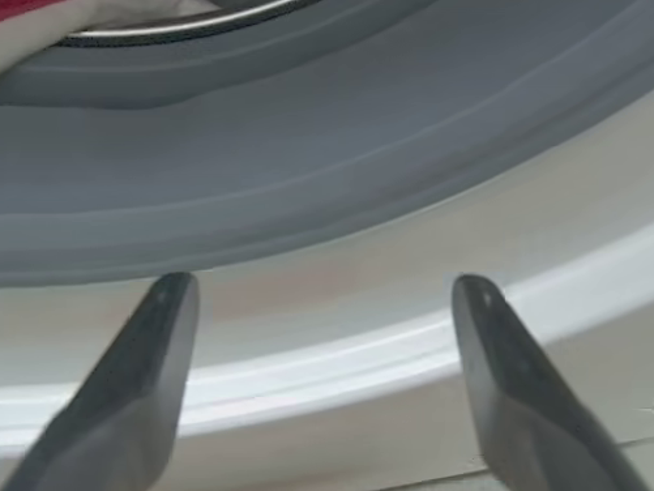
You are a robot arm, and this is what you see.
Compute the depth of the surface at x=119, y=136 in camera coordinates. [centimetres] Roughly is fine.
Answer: roughly 15cm
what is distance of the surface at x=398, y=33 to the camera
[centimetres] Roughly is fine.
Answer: roughly 14cm
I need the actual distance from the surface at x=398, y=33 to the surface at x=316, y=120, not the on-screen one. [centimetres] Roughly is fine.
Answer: roughly 3cm
